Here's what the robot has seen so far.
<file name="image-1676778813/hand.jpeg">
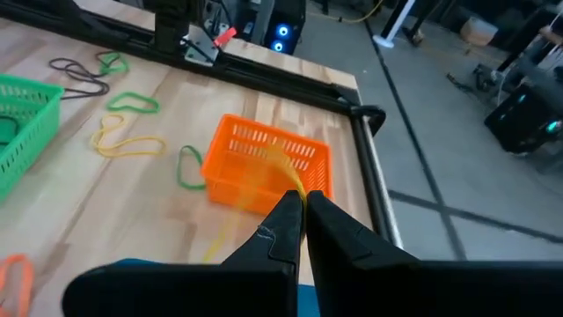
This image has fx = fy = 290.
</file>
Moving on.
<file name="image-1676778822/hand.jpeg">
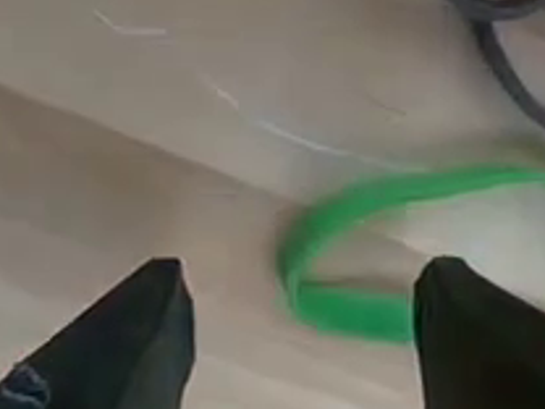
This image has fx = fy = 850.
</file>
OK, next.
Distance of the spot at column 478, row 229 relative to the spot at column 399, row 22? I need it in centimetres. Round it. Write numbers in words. three centimetres
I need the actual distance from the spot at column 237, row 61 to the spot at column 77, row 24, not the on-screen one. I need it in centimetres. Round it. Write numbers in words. two centimetres
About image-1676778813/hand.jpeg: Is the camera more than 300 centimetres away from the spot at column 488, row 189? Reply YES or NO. NO
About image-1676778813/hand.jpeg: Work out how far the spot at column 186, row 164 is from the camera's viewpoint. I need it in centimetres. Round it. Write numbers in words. thirty-eight centimetres
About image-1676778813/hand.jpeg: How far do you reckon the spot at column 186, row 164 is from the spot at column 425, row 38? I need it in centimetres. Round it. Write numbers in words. four hundred ninety-eight centimetres
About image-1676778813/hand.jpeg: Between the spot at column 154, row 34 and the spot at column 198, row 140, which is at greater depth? the spot at column 154, row 34
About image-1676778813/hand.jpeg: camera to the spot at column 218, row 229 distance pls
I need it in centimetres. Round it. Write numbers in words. thirty-three centimetres
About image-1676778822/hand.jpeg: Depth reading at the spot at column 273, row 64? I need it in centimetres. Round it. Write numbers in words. eleven centimetres
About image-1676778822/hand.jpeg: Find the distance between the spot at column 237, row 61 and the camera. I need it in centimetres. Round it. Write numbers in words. eleven centimetres
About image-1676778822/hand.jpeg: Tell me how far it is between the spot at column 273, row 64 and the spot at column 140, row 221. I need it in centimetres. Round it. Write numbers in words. three centimetres
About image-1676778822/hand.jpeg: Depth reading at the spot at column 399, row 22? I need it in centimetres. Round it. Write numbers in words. eleven centimetres
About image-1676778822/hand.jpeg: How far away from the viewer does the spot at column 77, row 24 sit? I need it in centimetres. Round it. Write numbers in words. ten centimetres
